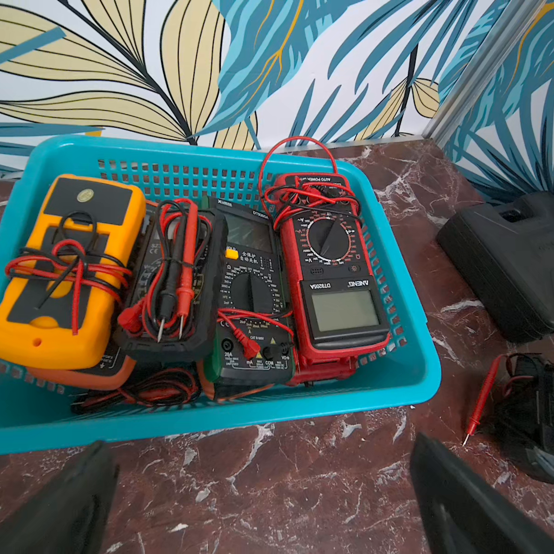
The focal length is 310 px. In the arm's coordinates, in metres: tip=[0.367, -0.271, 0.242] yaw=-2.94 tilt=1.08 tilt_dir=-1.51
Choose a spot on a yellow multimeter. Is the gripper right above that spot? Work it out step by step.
Yellow multimeter: at (65, 273)
Going straight down, the gripper lands at: (202, 482)
Offset right in the image ≈ -0.110 m
Offset up in the image ≈ 0.104 m
Image right, in the arm's axes = (cos(yaw), sin(yaw)) = (cos(-2.94), sin(-2.94)) = (-0.980, -0.200)
Image up, in the arm's axes = (-sin(yaw), cos(yaw)) = (0.200, -0.980)
Move = offset right × image right + offset up × image up = -0.110 × (-0.980, -0.200) + 0.104 × (0.200, -0.980) = (0.129, -0.080) m
Target = tip + move = (0.367, -0.271) + (0.129, -0.080) = (0.496, -0.351) m
Length of the move = √(0.129² + (-0.080)²) = 0.152 m
Lined up (within 0.02 m)? 0.152 ≥ 0.02, so no
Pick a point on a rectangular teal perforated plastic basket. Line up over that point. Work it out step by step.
Rectangular teal perforated plastic basket: at (205, 423)
Going straight down, the gripper lands at: (202, 482)
Offset right in the image ≈ -0.009 m
Offset up in the image ≈ 0.028 m
Image right, in the arm's axes = (cos(yaw), sin(yaw)) = (cos(-2.94), sin(-2.94)) = (-0.980, -0.200)
Image up, in the arm's axes = (-sin(yaw), cos(yaw)) = (0.200, -0.980)
Move = offset right × image right + offset up × image up = -0.009 × (-0.980, -0.200) + 0.028 × (0.200, -0.980) = (0.014, -0.026) m
Target = tip + move = (0.367, -0.271) + (0.014, -0.026) = (0.381, -0.297) m
Length of the move = √(0.014² + (-0.026)²) = 0.030 m
Lined up already (within 0.02 m)? 0.030 ≥ 0.02, so no
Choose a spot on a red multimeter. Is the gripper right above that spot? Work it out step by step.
Red multimeter: at (335, 268)
Going straight down, the gripper lands at: (202, 482)
Offset right in the image ≈ 0.105 m
Offset up in the image ≈ 0.166 m
Image right, in the arm's axes = (cos(yaw), sin(yaw)) = (cos(-2.94), sin(-2.94)) = (-0.980, -0.200)
Image up, in the arm's axes = (-sin(yaw), cos(yaw)) = (0.200, -0.980)
Move = offset right × image right + offset up × image up = 0.105 × (-0.980, -0.200) + 0.166 × (0.200, -0.980) = (-0.070, -0.184) m
Target = tip + move = (0.367, -0.271) + (-0.070, -0.184) = (0.297, -0.455) m
Length of the move = √((-0.070)² + (-0.184)²) = 0.197 m
Lined up (within 0.02 m)? 0.197 ≥ 0.02, so no
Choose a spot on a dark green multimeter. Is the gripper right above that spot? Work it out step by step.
Dark green multimeter: at (253, 297)
Going straight down, the gripper lands at: (202, 482)
Offset right in the image ≈ 0.023 m
Offset up in the image ≈ 0.128 m
Image right, in the arm's axes = (cos(yaw), sin(yaw)) = (cos(-2.94), sin(-2.94)) = (-0.980, -0.200)
Image up, in the arm's axes = (-sin(yaw), cos(yaw)) = (0.200, -0.980)
Move = offset right × image right + offset up × image up = 0.023 × (-0.980, -0.200) + 0.128 × (0.200, -0.980) = (0.003, -0.130) m
Target = tip + move = (0.367, -0.271) + (0.003, -0.130) = (0.370, -0.401) m
Length of the move = √(0.003² + (-0.130)²) = 0.130 m
Lined up (within 0.02 m)? 0.130 ≥ 0.02, so no
